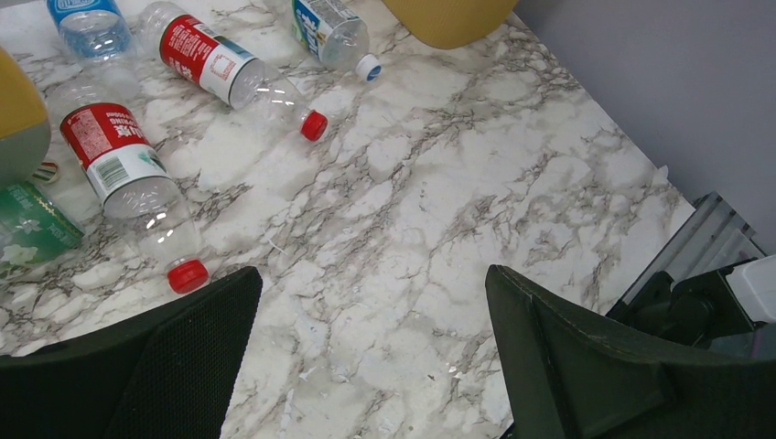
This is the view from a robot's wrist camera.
Question: Which direction, right or left, gets the red cap at (x=187, y=276) over to the green label at (x=38, y=233)?
A: right
B: left
Answer: B

Question: Would a 15 cm forward shift leave the gripper's fingertips beyond the red cap at (x=187, y=276)?
A: No
B: Yes
Answer: B

Question: If the gripper moves 5 cm straight forward, do its fingertips overshoot the position level with the green label at (x=38, y=233)?
A: Yes
B: No
Answer: B

